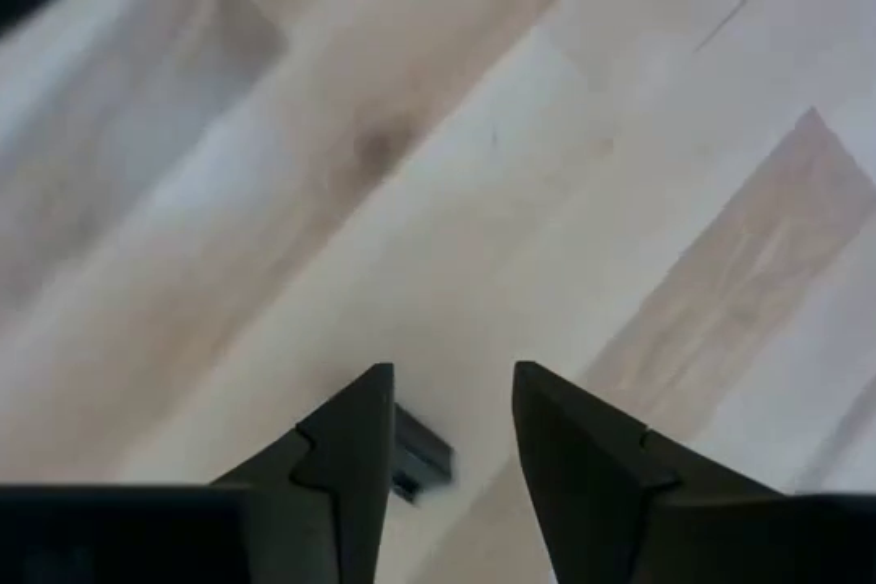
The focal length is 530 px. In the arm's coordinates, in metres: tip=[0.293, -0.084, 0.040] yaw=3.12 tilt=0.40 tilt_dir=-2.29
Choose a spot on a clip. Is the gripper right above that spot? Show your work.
Clip: pixel (417, 455)
Where the gripper would land: (401, 354)
Offset right in the image ~ 0.004 m
Offset up in the image ~ -0.030 m
Image right, in the arm's axes = (cos(yaw), sin(yaw)) = (cos(3.12), sin(3.12)) = (-1.000, 0.022)
Image up, in the arm's axes = (-sin(yaw), cos(yaw)) = (-0.022, -1.000)
Move = offset right * image right + offset up * image up = 0.004 * (-1.000, 0.022) + (-0.030) * (-0.022, -1.000) = (-0.003, 0.030) m
Target = tip + move = (0.293, -0.084) + (-0.003, 0.030) = (0.290, -0.054) m
Length of the move = sqrt((-0.003)**2 + 0.030**2) = 0.030 m
Lined up (within 0.02 m)? 0.030 >= 0.02, so no
